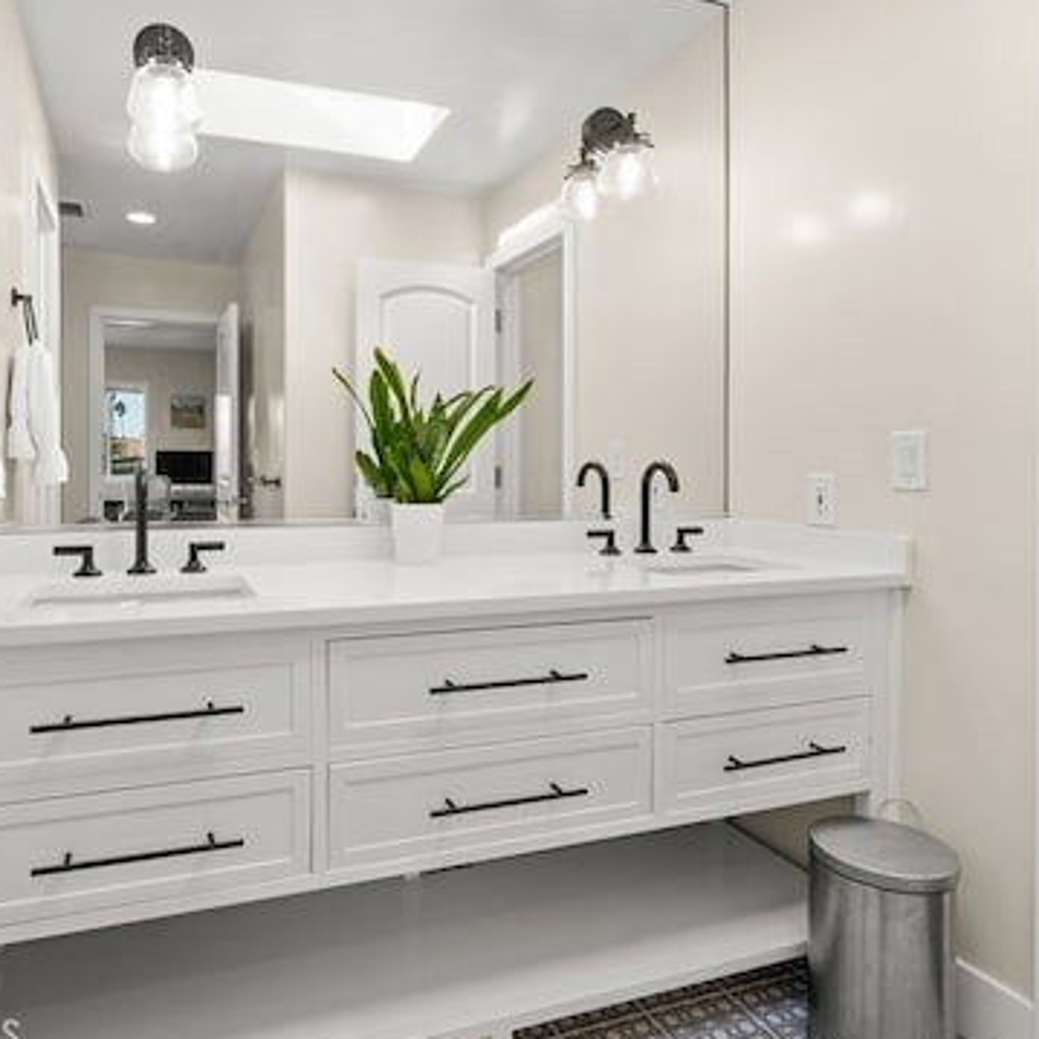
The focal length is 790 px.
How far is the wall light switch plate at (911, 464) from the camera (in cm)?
169.1
